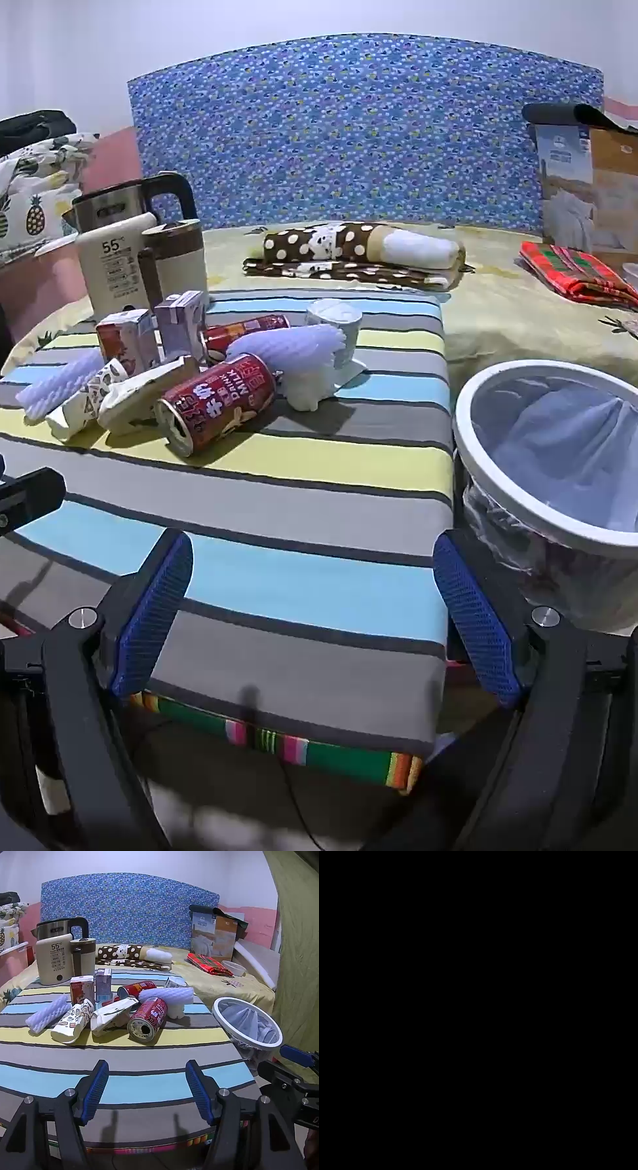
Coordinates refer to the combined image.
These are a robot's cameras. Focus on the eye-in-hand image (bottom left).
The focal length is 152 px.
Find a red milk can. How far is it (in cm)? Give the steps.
Location: (146, 1020)
Edge pixels: (136, 1011), (160, 1026)
Apparent size = √((160 − 136)² + (1026 − 1011)²) = 28 px
Physical size ≈ 4.6 cm
Depth = focal length × physical size / apparent size = 152 × 4.6 / 28 = 25.0 cm
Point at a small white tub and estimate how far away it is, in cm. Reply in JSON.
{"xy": [174, 982], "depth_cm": 32.6}
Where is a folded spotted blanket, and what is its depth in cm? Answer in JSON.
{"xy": [130, 955], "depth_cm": 83.1}
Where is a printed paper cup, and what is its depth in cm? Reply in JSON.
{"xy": [74, 1023], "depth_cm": 23.3}
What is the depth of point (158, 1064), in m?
0.222
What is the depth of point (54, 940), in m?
0.342
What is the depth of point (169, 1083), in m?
0.196
